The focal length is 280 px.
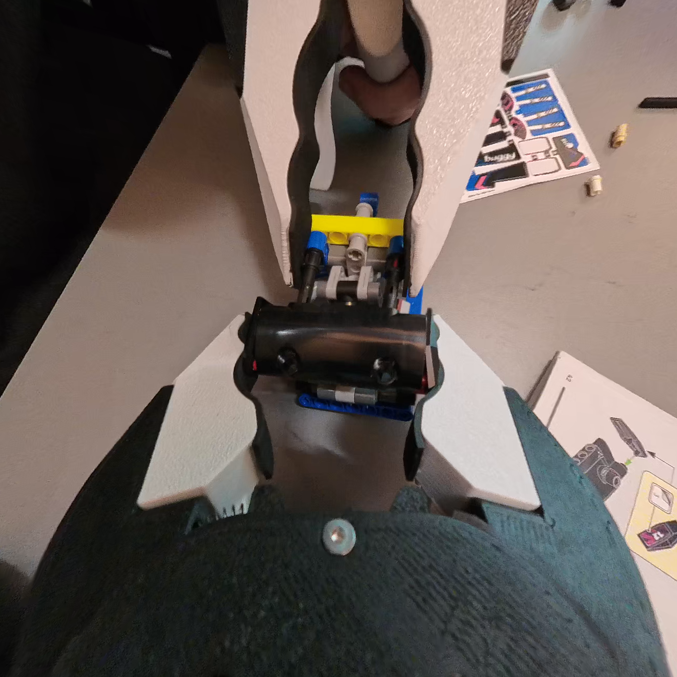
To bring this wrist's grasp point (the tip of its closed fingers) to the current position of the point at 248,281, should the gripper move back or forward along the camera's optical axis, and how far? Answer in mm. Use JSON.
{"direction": "forward", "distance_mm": 21}

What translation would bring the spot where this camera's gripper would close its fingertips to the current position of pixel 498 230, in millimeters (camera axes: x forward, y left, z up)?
(14, -94, 49)

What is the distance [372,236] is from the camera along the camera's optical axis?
0.111 m

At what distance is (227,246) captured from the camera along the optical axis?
180 mm

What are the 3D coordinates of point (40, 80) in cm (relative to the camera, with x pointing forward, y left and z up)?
(16.5, 17.4, 15.0)

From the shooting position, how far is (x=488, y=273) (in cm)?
16.2

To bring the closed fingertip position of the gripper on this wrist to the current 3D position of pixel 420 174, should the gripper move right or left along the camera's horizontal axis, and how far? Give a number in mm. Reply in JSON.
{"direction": "right", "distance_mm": 25}

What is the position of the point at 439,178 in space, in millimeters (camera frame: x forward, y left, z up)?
(85, -30, 48)

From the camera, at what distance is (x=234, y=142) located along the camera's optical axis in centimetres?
19.6

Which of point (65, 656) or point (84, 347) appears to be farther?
point (84, 347)

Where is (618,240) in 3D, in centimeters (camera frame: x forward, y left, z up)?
(15.9, -15.7, 5.5)

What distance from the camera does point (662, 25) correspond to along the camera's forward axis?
7.27 inches

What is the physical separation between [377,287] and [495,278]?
0.096 metres

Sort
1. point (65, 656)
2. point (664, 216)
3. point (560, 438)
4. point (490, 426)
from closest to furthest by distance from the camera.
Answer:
point (65, 656), point (490, 426), point (560, 438), point (664, 216)

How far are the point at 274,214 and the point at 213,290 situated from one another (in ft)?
0.301

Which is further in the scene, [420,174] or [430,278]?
[430,278]

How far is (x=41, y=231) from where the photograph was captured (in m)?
0.179

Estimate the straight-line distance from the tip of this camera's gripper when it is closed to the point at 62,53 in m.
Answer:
0.237

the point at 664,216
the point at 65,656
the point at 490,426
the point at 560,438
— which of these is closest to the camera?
the point at 65,656

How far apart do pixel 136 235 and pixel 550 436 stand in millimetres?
239

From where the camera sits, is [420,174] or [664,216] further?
[664,216]

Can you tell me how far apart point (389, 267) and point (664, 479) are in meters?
0.159

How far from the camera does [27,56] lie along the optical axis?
0.157m

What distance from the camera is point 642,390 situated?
14.2 centimetres

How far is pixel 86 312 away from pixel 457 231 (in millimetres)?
234

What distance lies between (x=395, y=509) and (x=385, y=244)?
9.0 centimetres

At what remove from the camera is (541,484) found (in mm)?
62
